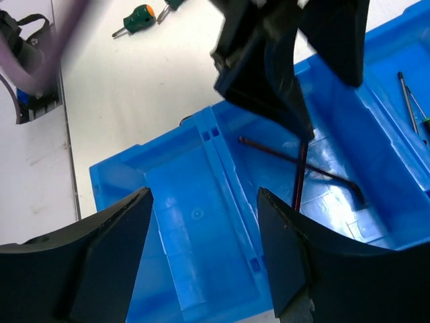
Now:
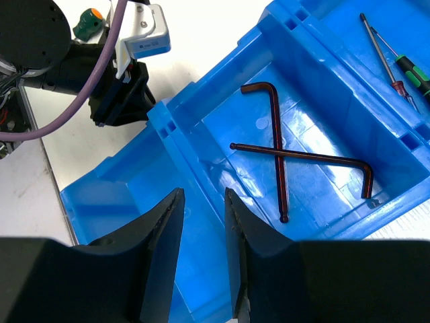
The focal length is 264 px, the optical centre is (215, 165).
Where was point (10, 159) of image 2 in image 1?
[29, 126]
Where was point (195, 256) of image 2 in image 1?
[199, 258]
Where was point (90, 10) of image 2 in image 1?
[145, 6]
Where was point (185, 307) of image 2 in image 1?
[179, 306]
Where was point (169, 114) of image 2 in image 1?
[215, 120]
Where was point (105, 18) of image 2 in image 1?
[156, 16]
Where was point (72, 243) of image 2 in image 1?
[76, 221]
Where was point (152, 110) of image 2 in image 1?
[198, 112]
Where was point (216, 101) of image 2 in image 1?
[250, 118]
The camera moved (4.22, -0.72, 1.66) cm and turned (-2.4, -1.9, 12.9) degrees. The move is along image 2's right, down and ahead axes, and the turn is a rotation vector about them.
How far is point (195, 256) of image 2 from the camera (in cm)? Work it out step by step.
Same point in image 1: (199, 258)
Lens distortion: small
Without the rotation = (199, 258) rotated by (2.4, 1.9, -12.9) degrees = (227, 246)
Shift in x = 227 − 195 = 32 px
Pixels from centre = 227 − 215 = 12 px
Depth = (focal length × move right − pixels from centre × move ahead) ÷ shift = (264 × 4.22 − 12 × 1.66) ÷ 32 = (1114.08 − 19.92) ÷ 32 = 1094.16 ÷ 32 = 34.2 cm
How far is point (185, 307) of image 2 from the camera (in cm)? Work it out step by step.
Same point in image 1: (179, 306)
Lens distortion: small
Without the rotation = (179, 306) rotated by (2.4, 1.9, -12.9) degrees = (219, 295)
Shift in x = 219 − 185 = 34 px
Pixels from centre = 219 − 215 = 4 px
Depth = (focal length × move right − pixels from centre × move ahead) ÷ shift = (264 × 4.22 − 4 × 1.66) ÷ 34 = (1114.08 − 6.64) ÷ 34 = 1107.44 ÷ 34 = 32.6 cm
